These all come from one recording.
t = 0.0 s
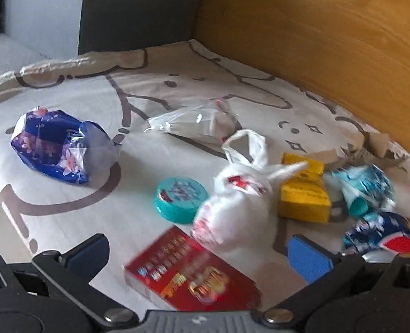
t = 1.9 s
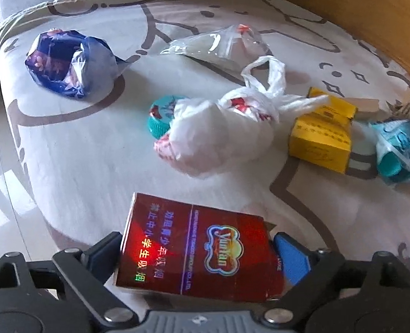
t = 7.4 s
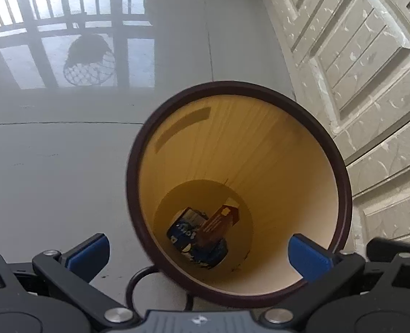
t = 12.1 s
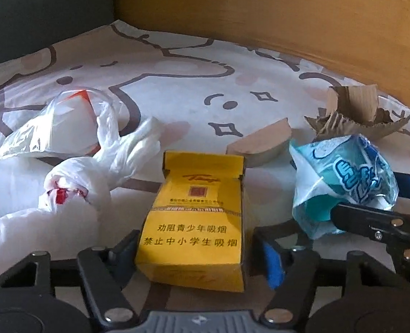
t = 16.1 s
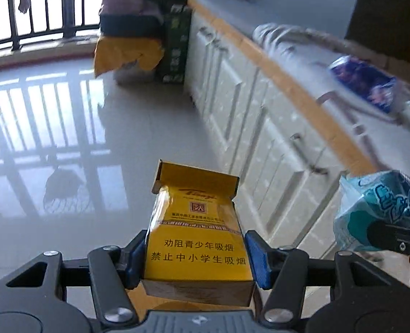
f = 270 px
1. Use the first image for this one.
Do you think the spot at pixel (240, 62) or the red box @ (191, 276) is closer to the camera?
The red box @ (191, 276).
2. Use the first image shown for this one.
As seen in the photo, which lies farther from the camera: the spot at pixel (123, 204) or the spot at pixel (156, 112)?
The spot at pixel (156, 112).
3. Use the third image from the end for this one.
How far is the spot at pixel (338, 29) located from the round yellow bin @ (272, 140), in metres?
0.307 metres.
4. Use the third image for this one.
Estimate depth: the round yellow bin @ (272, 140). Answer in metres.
0.370 metres.
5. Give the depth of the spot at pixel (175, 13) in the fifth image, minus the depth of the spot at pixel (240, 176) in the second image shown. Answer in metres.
0.987 metres.
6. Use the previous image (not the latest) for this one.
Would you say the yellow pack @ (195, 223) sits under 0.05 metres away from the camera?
No.
